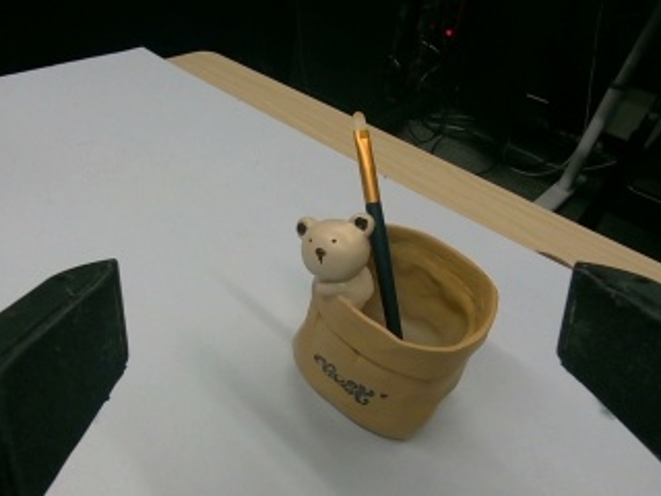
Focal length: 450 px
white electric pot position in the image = No white electric pot in this image.
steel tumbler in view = Nope.
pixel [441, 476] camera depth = 21.2 centimetres.
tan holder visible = Yep.
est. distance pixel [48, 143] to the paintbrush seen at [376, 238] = 34.9 centimetres.
